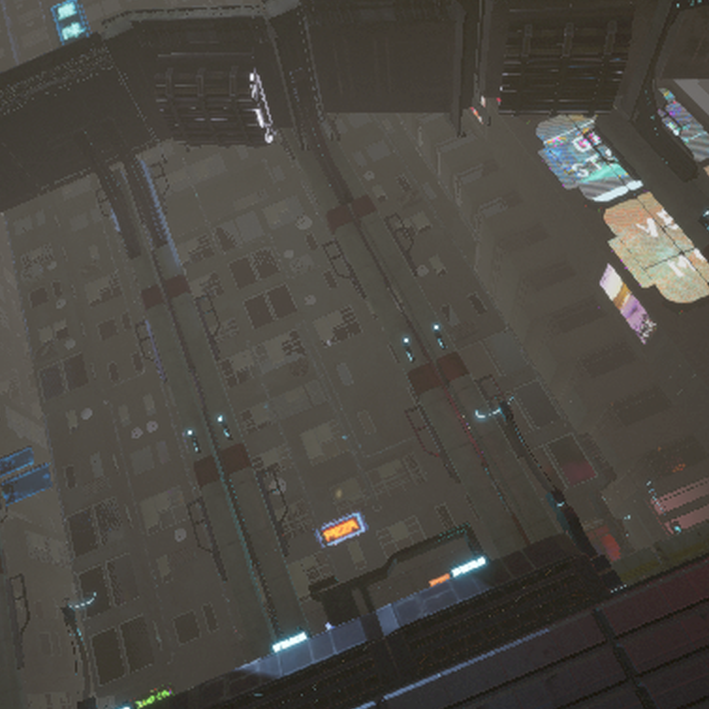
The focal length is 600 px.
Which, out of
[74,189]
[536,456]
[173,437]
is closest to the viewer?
[536,456]

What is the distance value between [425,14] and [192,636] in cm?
2797

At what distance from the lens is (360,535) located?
91.2 ft

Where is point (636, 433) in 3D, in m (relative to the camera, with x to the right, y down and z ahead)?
(14.03, 4.12, 30.88)

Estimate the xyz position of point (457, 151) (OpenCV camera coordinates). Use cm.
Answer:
(654, -1291, 4109)

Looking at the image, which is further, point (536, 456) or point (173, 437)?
point (173, 437)

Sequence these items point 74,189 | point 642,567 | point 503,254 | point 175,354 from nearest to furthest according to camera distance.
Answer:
1. point 642,567
2. point 175,354
3. point 503,254
4. point 74,189

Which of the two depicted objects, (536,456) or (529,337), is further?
(529,337)

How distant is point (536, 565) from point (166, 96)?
920 inches

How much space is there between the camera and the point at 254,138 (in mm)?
27330

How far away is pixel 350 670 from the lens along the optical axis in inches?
623

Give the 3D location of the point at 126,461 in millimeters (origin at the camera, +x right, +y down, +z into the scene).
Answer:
(-12180, 5786, 30924)

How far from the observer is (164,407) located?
32240 millimetres

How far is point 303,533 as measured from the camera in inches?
1107

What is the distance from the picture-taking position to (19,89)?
84.3 feet

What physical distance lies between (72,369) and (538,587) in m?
26.9

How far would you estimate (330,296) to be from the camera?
3441cm

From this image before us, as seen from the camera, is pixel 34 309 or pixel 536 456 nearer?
pixel 536 456

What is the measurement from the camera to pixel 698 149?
34.6 m

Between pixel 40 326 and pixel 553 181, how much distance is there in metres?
30.1

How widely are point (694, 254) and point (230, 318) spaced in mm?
24644

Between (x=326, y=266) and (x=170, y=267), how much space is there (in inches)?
404

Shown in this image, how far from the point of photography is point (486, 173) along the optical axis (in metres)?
40.6
